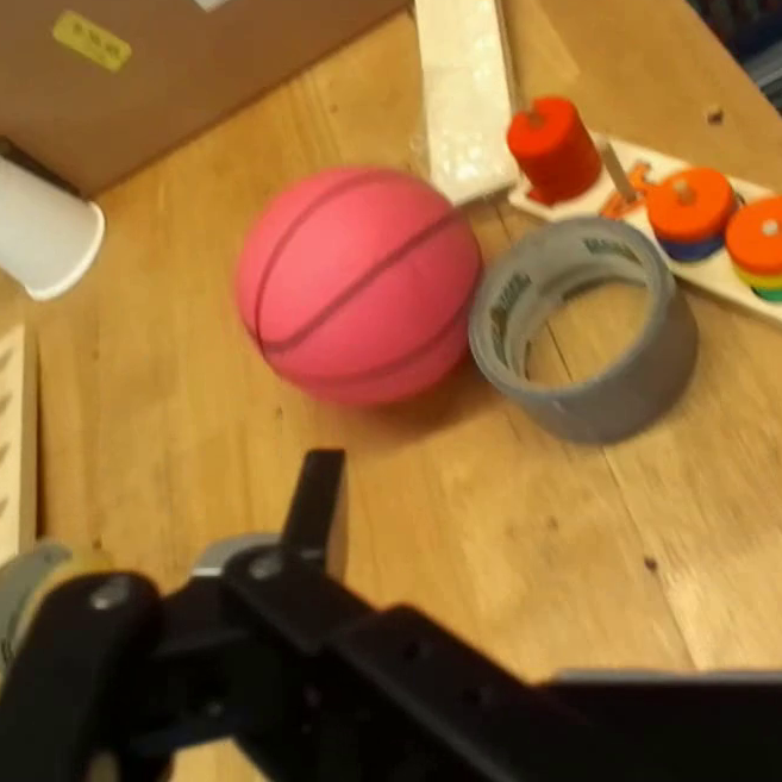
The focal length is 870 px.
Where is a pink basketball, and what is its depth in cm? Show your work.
Position in the image: (360, 268)
Edges: (336, 402), (377, 170)
Apparent size = √((377 - 336)² + (402 - 170)²) = 236 px
Physical size ≈ 10.5 cm
Depth = focal length × physical size / apparent size = 870 × 10.5 / 236 = 38.7 cm
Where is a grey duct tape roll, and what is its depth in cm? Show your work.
Position in the image: (582, 254)
Edges: (511, 251), (667, 407)
Apparent size = √((667 - 511)² + (407 - 251)²) = 221 px
Physical size ≈ 9.9 cm
Depth = focal length × physical size / apparent size = 870 × 9.9 / 221 = 39.0 cm
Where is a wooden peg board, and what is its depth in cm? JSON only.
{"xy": [0, 470], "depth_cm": 58.7}
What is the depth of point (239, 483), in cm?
49.2
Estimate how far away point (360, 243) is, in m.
0.366
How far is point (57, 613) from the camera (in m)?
0.103
